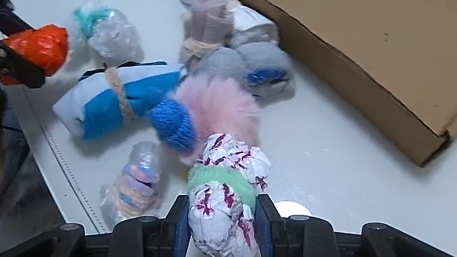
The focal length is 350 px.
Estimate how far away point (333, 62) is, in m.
0.201
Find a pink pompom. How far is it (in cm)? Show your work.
Position in the image: (218, 106)
Opposite edges: (191, 119), (258, 109)
Apparent size = √((258 - 191)² + (119 - 109)²) = 68 px
True size ≈ 3.8 cm
Depth = focal length · true size / apparent size = 350 · 3.8 / 68 = 19.6 cm
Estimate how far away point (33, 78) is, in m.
0.209
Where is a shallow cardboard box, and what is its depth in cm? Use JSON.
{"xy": [415, 29], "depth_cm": 23.7}
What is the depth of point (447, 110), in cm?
20.3
